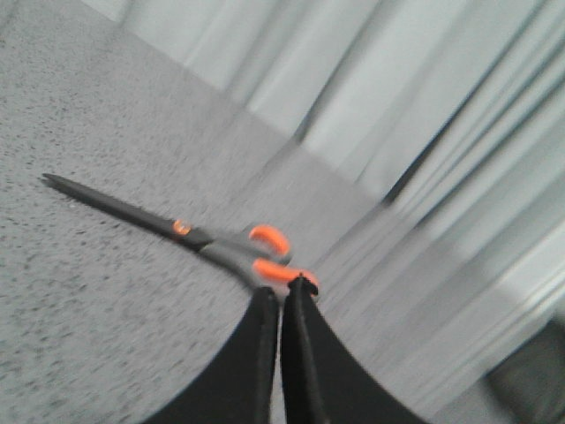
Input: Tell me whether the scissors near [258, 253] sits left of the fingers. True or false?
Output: True.
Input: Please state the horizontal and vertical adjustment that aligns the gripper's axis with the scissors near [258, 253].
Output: In the end effector's frame, pointing the fingers straight at the scissors near [258, 253] calls for a shift of 0.6 inches to the left and 3.1 inches down.
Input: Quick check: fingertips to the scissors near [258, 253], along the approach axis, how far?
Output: The approach depth from the fingertips to the scissors near [258, 253] is about 7.3 inches.
